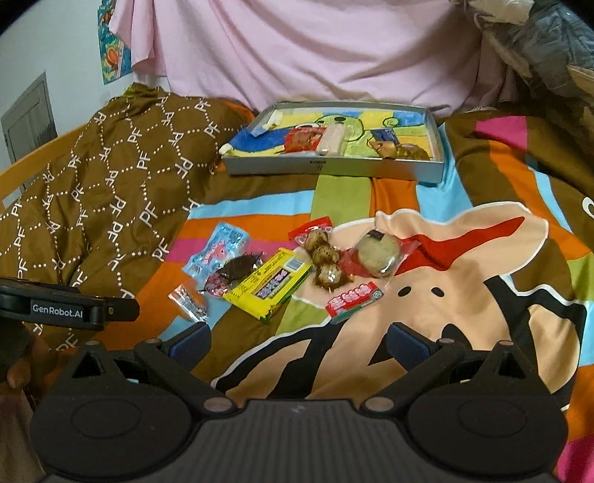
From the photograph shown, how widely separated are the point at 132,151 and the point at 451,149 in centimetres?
54.5

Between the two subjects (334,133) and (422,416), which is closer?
(422,416)

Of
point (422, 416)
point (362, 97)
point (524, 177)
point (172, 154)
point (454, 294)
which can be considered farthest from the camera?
point (362, 97)

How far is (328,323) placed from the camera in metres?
0.258

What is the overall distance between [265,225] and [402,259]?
0.182m

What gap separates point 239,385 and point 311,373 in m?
0.064

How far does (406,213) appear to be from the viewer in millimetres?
318

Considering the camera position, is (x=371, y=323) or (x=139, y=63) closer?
(x=371, y=323)

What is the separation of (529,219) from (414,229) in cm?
14.1

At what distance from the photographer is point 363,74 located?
470mm

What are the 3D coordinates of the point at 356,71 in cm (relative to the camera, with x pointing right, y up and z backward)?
(11.9, 38.6, -46.6)

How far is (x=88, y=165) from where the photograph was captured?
1.293 feet

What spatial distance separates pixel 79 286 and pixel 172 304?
0.158 meters

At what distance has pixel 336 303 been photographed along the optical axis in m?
0.278

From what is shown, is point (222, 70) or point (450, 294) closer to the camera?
point (450, 294)

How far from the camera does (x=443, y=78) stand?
0.433 m

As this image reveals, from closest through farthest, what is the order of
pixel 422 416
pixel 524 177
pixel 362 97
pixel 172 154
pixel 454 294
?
pixel 422 416 < pixel 454 294 < pixel 524 177 < pixel 172 154 < pixel 362 97

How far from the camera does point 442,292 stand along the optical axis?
23.8 centimetres

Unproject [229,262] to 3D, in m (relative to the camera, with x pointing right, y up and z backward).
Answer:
(-0.083, -0.005, -0.320)

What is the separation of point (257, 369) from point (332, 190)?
0.830 ft

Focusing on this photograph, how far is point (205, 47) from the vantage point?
477 millimetres

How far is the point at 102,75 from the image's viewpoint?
24.22 inches

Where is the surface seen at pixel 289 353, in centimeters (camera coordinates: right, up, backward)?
(-0.9, -8.4, -23.5)
